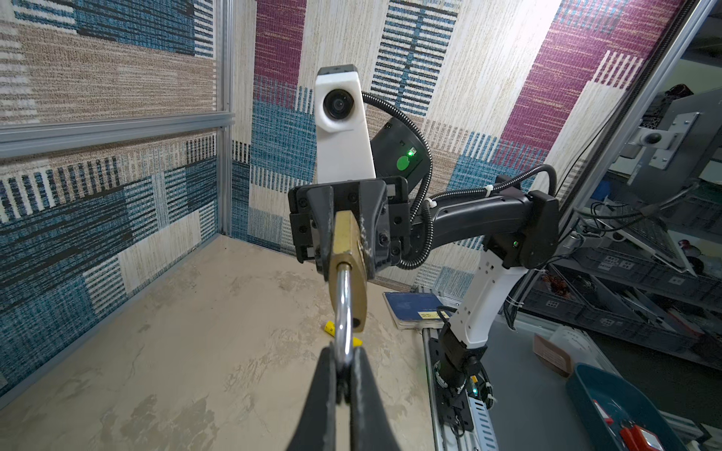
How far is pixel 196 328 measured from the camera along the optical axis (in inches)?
22.48

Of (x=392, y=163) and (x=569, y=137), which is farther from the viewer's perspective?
(x=569, y=137)

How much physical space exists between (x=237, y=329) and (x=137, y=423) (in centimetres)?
21.2

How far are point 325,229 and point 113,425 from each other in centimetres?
52.8

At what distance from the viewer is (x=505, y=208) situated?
361mm

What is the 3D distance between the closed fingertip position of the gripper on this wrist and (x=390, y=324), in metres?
0.668

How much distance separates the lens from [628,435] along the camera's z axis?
0.554 meters

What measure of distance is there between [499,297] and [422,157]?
31.6 centimetres

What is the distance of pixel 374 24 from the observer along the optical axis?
61.5cm

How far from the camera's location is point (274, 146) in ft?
2.599

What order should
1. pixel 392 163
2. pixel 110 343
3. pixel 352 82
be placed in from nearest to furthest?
1. pixel 352 82
2. pixel 392 163
3. pixel 110 343

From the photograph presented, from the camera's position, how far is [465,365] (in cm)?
51.2

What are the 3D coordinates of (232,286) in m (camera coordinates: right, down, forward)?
(-0.314, 0.178, 0.700)

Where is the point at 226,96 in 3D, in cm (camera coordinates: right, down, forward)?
(-34.8, -33.1, 74.0)

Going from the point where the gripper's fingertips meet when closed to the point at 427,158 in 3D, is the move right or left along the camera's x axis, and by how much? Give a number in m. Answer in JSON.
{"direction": "right", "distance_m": 0.092}

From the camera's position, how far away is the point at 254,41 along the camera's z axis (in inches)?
26.97

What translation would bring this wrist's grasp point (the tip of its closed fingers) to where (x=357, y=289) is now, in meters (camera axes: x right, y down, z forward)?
(0.006, -0.020, 0.024)

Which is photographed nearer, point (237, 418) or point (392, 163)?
point (392, 163)

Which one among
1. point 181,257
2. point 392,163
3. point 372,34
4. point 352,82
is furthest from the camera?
point 181,257

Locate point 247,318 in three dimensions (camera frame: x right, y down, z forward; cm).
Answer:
(-24.2, 23.1, 62.3)

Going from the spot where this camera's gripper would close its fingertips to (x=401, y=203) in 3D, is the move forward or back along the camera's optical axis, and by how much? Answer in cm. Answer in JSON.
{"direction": "forward", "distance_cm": 12.4}

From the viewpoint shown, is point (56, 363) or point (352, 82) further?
point (56, 363)

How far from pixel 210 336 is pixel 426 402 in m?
0.492

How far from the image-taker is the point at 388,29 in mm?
614

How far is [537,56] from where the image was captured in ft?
1.913

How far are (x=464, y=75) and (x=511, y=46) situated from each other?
0.106 meters

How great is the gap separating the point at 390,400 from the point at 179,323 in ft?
1.617
